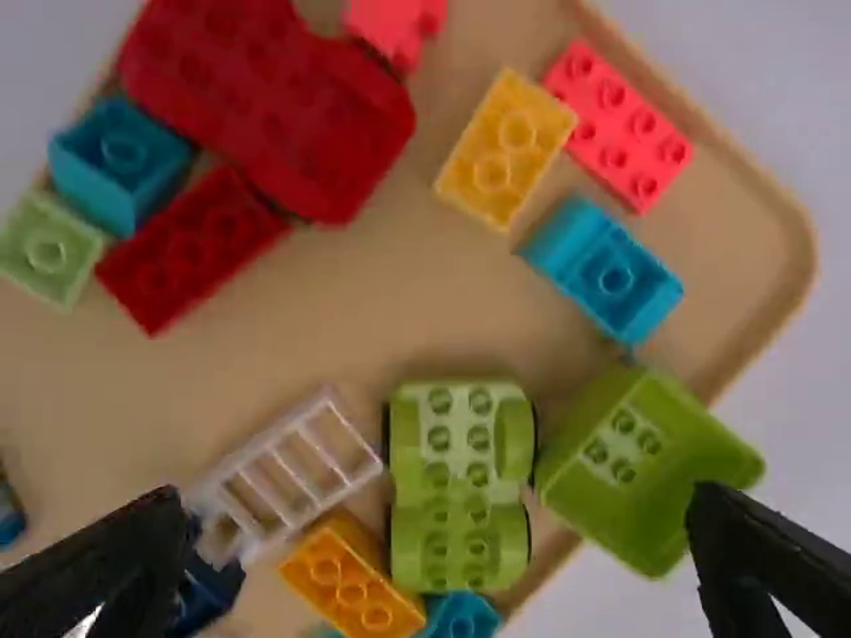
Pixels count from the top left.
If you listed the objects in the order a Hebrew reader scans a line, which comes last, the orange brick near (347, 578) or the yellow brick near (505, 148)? The orange brick
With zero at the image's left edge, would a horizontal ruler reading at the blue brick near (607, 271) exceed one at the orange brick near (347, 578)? Yes
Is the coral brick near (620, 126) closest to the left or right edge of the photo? Right
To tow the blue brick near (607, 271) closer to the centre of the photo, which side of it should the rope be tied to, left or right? Left
